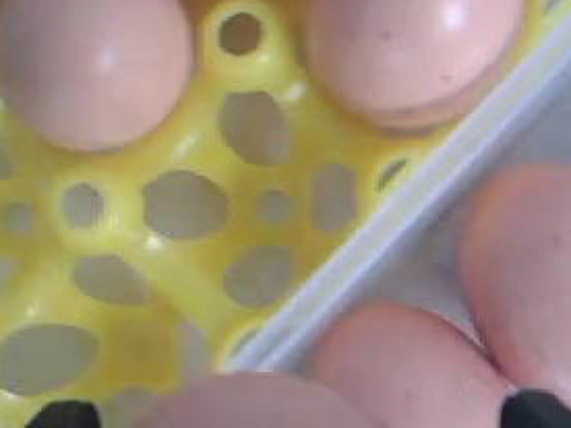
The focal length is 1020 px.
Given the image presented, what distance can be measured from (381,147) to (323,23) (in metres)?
0.031

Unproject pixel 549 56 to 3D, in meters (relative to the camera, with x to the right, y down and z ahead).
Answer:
(0.049, -0.029, 0.190)

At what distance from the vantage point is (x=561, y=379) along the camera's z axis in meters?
0.203

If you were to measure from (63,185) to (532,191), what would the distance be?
9.7 cm

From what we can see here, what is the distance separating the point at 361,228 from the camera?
0.626 ft

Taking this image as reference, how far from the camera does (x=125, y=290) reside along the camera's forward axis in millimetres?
238

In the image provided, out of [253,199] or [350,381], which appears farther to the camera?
[253,199]

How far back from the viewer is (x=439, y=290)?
0.247 metres

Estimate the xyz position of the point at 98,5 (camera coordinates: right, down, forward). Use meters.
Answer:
(-0.036, -0.040, 0.197)

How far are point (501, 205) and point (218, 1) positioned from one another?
74 mm

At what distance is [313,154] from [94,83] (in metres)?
0.054

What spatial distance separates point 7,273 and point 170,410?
0.147 meters

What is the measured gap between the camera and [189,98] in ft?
0.735

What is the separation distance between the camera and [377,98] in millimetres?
195

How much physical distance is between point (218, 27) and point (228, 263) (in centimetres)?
5.5

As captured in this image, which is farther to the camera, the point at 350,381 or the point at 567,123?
the point at 567,123

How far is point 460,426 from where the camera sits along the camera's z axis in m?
0.202

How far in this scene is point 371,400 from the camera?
0.204m

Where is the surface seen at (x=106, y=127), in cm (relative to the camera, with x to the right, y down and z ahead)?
(-3.7, -1.8, 20.9)

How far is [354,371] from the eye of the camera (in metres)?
0.208
